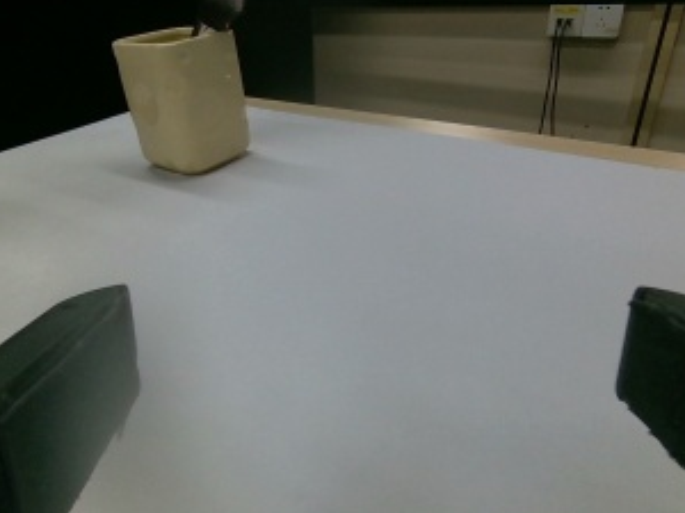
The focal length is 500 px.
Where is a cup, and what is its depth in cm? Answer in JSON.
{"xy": [179, 69], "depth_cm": 38.3}
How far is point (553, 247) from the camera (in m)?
0.288
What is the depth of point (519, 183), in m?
0.365
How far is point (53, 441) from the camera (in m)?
0.065
